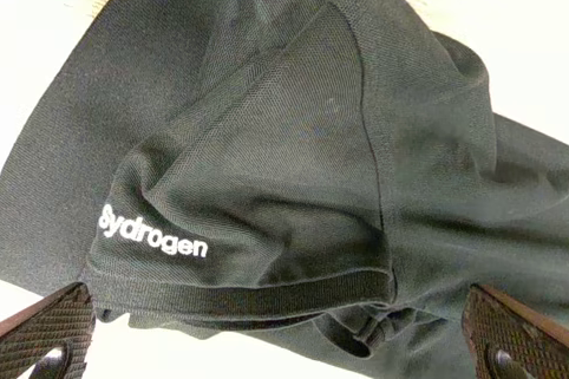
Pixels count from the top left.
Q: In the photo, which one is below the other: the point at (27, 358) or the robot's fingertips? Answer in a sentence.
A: The point at (27, 358) appears below the robot's fingertips in the photo.
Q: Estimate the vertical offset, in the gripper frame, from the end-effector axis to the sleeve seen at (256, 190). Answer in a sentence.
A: It's 0.023 m down.
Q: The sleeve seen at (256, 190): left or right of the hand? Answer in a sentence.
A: Pretty sure it's left.
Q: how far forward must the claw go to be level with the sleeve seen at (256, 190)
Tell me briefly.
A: 0.098 m in the pointing direction.
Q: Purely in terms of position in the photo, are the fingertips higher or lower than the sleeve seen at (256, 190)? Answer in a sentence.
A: The fingertips are lower in the photo.
